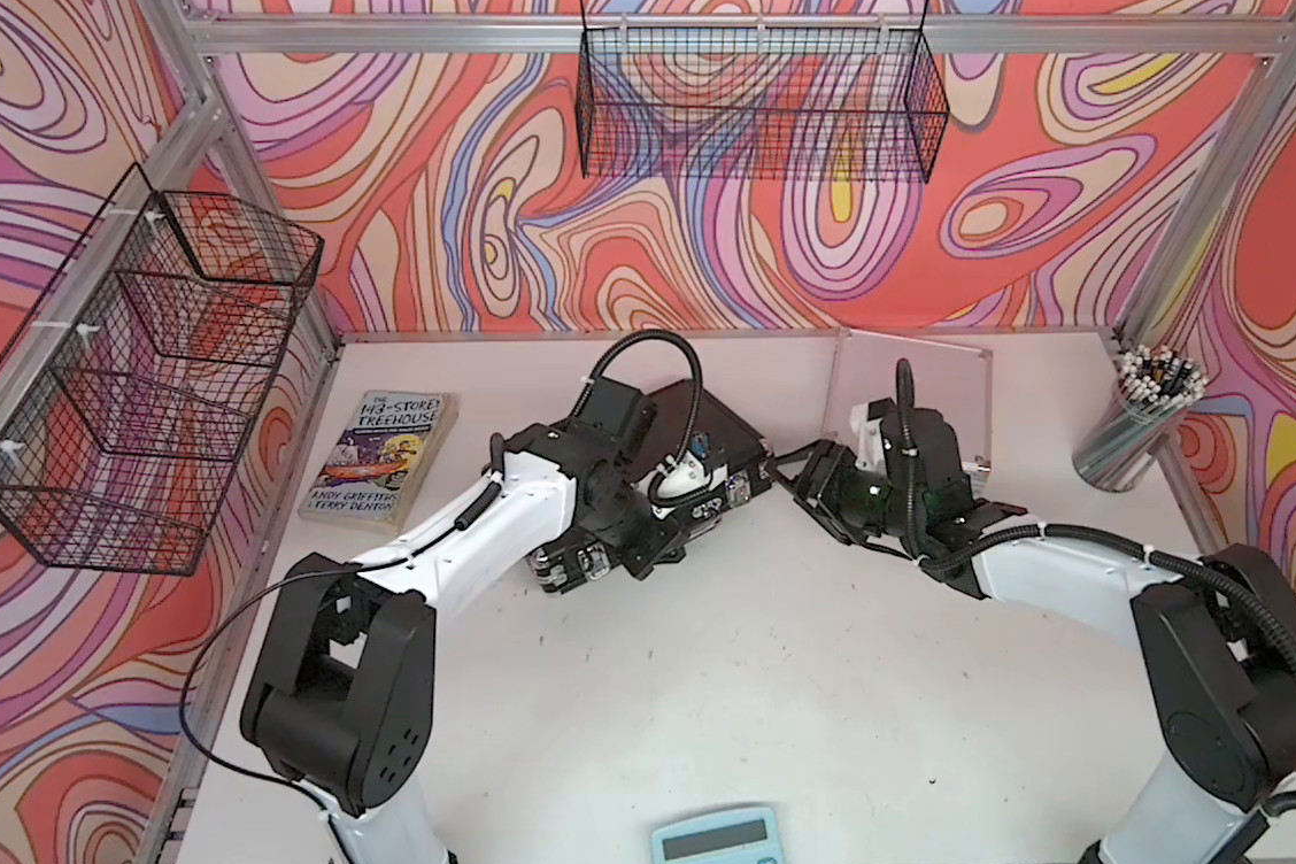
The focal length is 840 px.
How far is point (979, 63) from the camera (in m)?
0.97
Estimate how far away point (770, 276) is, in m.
1.19
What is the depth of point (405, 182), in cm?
106.7
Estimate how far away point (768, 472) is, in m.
0.89
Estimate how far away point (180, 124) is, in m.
0.90
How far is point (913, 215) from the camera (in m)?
1.12
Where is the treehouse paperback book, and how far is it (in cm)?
(385, 454), 105.4 cm
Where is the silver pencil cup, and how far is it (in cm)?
(1155, 387), 92.6 cm
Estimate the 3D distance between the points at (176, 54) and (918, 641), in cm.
102.0
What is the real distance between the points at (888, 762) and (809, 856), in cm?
12.3
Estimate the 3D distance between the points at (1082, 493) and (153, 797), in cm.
110.3
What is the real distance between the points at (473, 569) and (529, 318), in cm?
74.7
